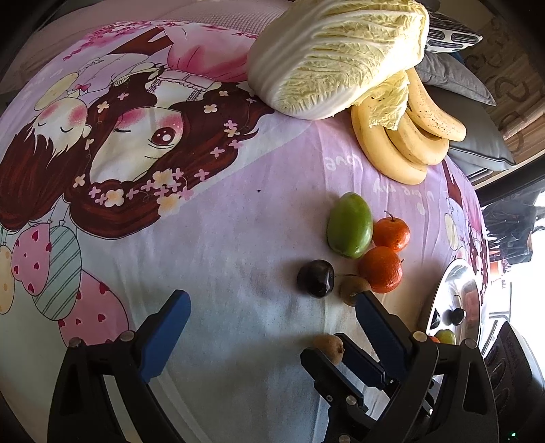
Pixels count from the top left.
Q: What's the distance from my viewpoint to point column 140, row 153? Answer in a sentence.
A: Point column 140, row 153 lies at roughly 13.1 centimeters from the camera.
Q: What's the straight distance from point column 278, row 201 over to point column 275, row 218? Answer in a sentence.
A: The direct distance between point column 278, row 201 and point column 275, row 218 works out to 1.4 centimeters.
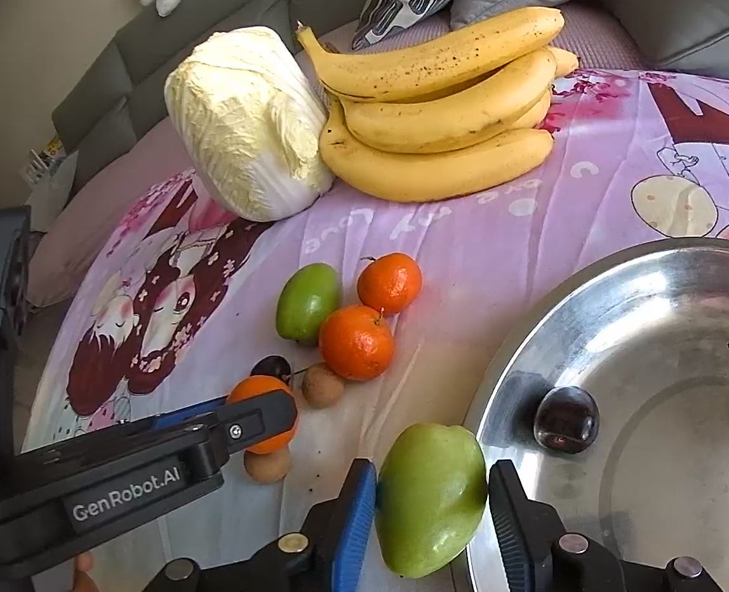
Q: What's the distance from my viewpoint to point column 461, row 452? Answer in a sentence.
A: Point column 461, row 452 lies at roughly 10.4 centimeters from the camera.
Q: What's the straight distance from point column 544, row 59 over to point column 256, row 417? Answer in a sentence.
A: The direct distance between point column 544, row 59 and point column 256, row 417 works out to 28.6 centimeters.
